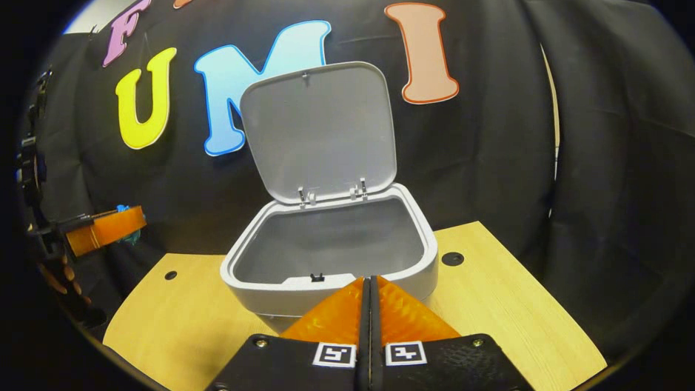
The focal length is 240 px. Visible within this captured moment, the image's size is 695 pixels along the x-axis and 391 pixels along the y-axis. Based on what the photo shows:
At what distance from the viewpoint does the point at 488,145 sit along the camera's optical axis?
1.689 ft

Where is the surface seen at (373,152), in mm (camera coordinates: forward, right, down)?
(295, 33, -61)

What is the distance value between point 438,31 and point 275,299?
63.7 cm

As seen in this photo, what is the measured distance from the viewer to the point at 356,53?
0.42 m

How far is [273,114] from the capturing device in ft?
0.88

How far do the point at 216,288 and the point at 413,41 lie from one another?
85.1 centimetres

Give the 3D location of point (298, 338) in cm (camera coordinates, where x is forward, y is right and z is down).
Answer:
(7.9, -2.1, 6.7)

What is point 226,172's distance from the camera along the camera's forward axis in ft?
1.74

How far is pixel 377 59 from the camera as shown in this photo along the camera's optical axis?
429 mm

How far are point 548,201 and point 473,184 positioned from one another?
244mm

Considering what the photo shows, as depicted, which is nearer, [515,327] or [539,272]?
[515,327]

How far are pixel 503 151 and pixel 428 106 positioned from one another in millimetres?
242

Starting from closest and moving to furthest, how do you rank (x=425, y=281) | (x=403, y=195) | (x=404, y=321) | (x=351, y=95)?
(x=404, y=321) → (x=425, y=281) → (x=351, y=95) → (x=403, y=195)

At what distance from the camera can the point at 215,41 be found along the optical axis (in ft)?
1.30

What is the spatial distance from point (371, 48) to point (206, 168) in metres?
0.51

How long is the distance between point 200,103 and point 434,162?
1.986 ft

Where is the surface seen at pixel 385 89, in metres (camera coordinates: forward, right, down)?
(0.251, 0.043, -0.141)

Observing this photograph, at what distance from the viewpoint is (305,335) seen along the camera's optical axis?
82mm

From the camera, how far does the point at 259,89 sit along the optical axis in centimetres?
24.8

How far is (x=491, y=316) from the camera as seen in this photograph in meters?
0.30

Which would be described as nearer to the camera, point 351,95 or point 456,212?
point 351,95

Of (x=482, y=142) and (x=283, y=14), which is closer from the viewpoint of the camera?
(x=283, y=14)

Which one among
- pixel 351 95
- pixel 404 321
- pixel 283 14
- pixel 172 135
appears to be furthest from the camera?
pixel 172 135
